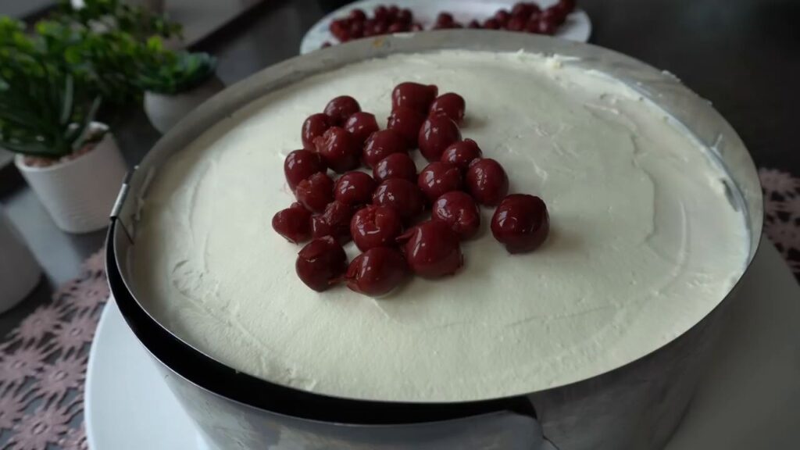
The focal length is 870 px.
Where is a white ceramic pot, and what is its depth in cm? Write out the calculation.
Pixel: (79, 187)
Edge pixels: (41, 201), (126, 167)
Span in pixels = sqrt((126 - 41)^2 + (201 - 167)^2) = 92 px
Real span: about 5.6 cm
Distance from the camera = focal length * real span / span in pixels = 870 * 5.6 / 92 = 53.0 cm
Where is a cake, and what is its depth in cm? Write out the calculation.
Pixel: (501, 300)
Edge pixels: (137, 266), (741, 219)
Span in pixels = sqrt((741 - 137)^2 + (266 - 219)^2) = 606 px
Real span: about 25.2 cm
Distance from the camera = focal length * real span / span in pixels = 870 * 25.2 / 606 = 36.2 cm
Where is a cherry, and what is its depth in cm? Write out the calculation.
Pixel: (432, 249)
Edge pixels: (404, 233), (460, 266)
Span in pixels = sqrt((460 - 404)^2 + (266 - 233)^2) = 65 px
Real span: about 2.5 cm
Distance from the camera = focal length * real span / span in pixels = 870 * 2.5 / 65 = 33.5 cm
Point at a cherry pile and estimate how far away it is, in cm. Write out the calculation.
Pixel: (397, 193)
Edge pixels: (272, 219), (538, 198)
Span in pixels = sqrt((538 - 272)^2 + (219 - 198)^2) = 267 px
Real span: about 11.0 cm
Distance from the camera = focal length * real span / span in pixels = 870 * 11.0 / 267 = 35.8 cm
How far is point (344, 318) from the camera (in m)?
0.34
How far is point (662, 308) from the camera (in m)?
0.34
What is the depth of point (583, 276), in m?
0.34
